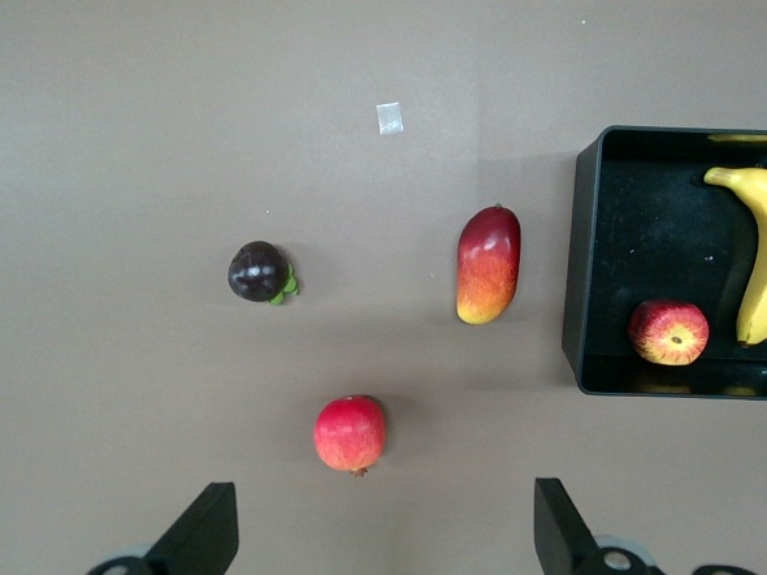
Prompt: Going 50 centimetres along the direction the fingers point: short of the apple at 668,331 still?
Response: No

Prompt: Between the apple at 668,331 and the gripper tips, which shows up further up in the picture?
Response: The apple at 668,331

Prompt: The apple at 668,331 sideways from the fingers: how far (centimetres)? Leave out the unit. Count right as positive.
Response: 25.4

